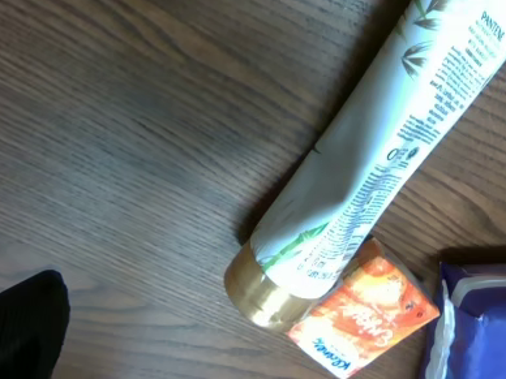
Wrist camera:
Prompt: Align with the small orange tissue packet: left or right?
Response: right

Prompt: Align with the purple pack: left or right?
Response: right

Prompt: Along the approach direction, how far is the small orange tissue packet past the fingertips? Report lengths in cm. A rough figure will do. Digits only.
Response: 10

